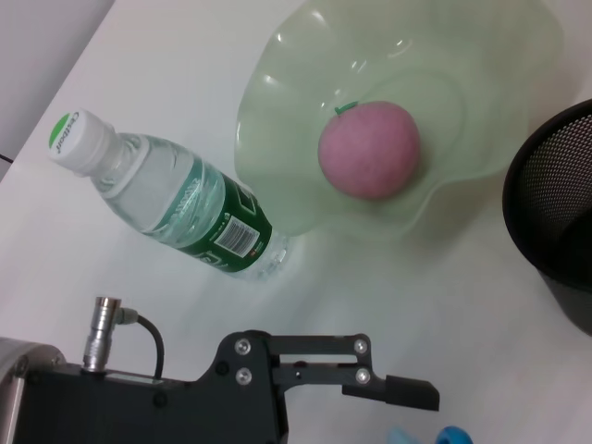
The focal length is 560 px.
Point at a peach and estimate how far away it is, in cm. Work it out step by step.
Pixel: (368, 150)
Edges: (318, 150), (420, 150)
Size in the image = 420 - 318 = 102 px
Physical size ≈ 6.5 cm
Distance = focal length * physical size / size in the image = 560 * 6.5 / 102 = 35.7 cm
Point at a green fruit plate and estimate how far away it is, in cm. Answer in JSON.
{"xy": [480, 84], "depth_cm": 37.3}
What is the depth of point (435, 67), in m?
0.40
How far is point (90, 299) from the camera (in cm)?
51.3
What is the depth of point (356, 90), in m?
0.43
